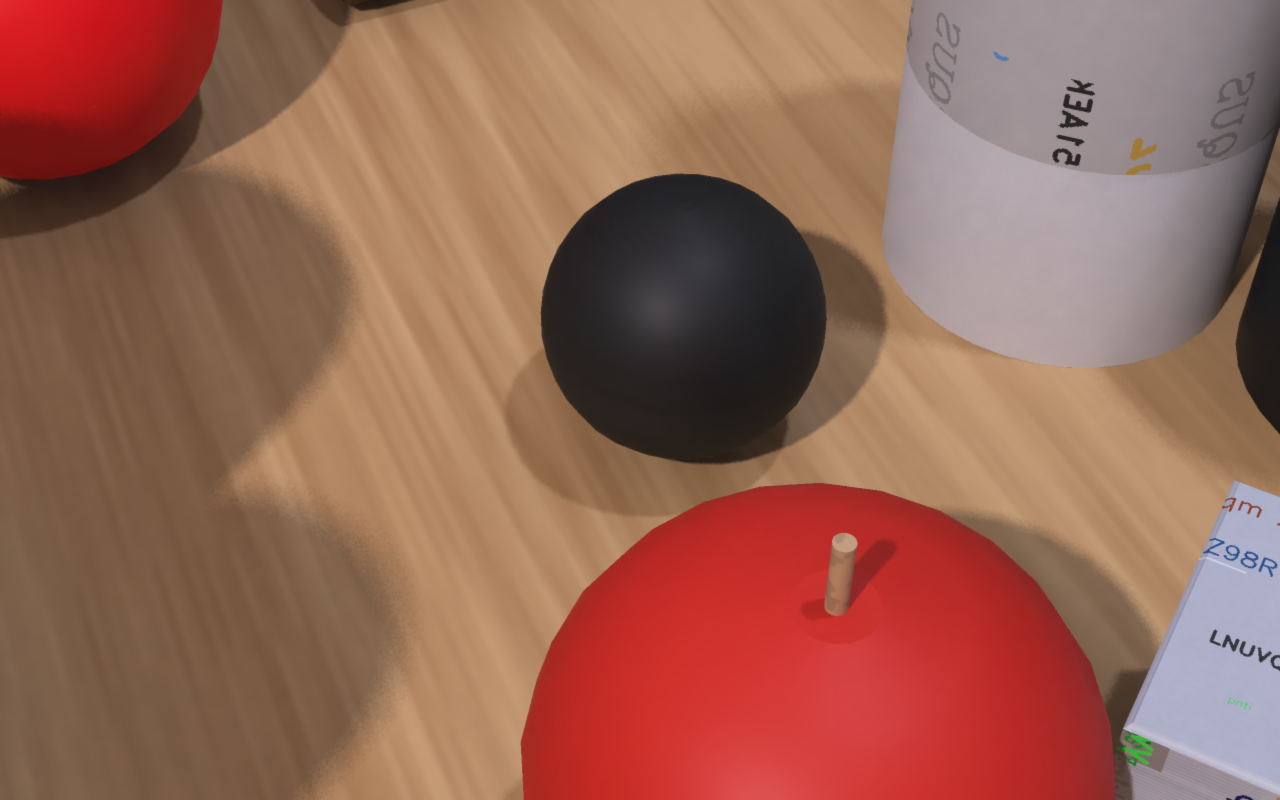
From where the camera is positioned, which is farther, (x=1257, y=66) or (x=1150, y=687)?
(x=1257, y=66)

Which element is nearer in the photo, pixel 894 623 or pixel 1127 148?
pixel 894 623

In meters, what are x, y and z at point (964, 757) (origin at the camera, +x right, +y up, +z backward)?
(0.032, -0.035, -0.187)

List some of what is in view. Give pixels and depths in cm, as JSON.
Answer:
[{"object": "ball", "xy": [683, 316], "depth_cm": 26.2}]

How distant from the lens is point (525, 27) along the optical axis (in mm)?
373

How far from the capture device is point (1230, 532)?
230 mm

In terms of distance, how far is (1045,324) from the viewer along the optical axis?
302mm

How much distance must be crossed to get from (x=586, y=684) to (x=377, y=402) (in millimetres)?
111

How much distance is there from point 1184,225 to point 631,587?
0.419ft

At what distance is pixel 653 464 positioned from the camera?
292mm

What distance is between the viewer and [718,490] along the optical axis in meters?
0.29

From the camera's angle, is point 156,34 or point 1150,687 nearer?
point 1150,687

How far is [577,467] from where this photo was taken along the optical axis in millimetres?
291

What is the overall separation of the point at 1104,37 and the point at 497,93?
0.434ft

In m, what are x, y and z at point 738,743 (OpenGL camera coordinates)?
(0.010, -0.034, -0.187)

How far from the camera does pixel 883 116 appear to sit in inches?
13.93

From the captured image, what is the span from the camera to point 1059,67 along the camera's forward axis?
0.27 meters

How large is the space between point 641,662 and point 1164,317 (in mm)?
142
